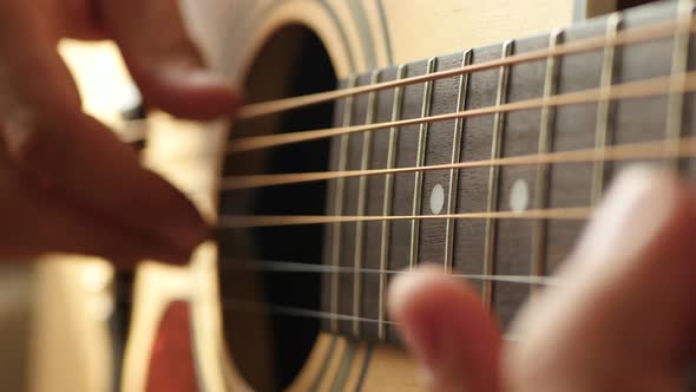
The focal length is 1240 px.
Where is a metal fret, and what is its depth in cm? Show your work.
Pixel: (387, 204)
Endpoints: (380, 339), (401, 65)
Size in the image = √((401 - 380)² + (339 - 65)²) = 275 px
Real size ≈ 5.6 cm
Distance from the camera = focal length · real size / size in the image = 1240 · 5.6 / 275 = 25.3 cm
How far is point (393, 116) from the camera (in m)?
0.254
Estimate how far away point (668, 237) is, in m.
0.173
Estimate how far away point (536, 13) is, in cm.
23.5
